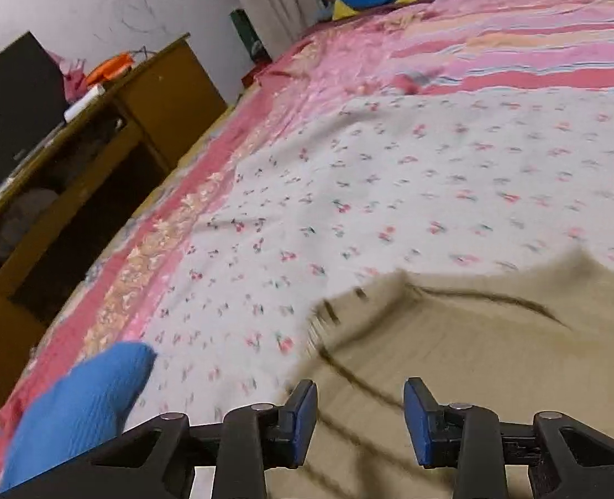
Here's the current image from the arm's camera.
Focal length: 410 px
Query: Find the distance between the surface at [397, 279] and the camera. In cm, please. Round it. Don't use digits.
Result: Twenty-eight centimetres
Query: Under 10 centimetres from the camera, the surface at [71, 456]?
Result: No
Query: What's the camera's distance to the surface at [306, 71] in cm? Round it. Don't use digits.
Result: Eighty-six centimetres
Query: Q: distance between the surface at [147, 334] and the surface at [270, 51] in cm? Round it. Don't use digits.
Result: One hundred ninety-eight centimetres
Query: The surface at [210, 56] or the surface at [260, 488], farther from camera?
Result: The surface at [210, 56]
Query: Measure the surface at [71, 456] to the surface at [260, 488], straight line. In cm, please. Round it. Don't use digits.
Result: Thirty-five centimetres
